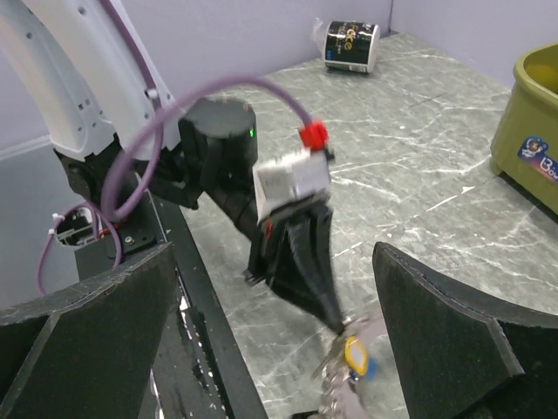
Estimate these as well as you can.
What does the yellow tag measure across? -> Probably around 2.3 cm.
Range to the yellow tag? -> 31.8 cm, roughly.
